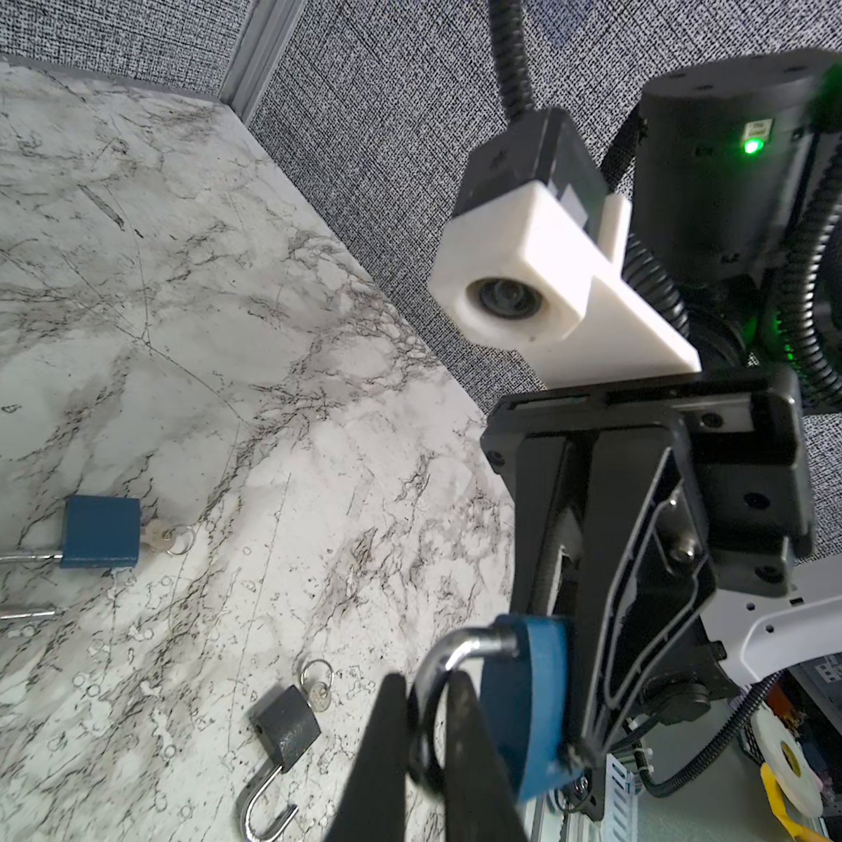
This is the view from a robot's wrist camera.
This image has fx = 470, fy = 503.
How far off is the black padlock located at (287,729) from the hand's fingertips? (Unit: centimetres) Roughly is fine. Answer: It measures 22 centimetres.
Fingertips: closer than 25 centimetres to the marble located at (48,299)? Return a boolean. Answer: false
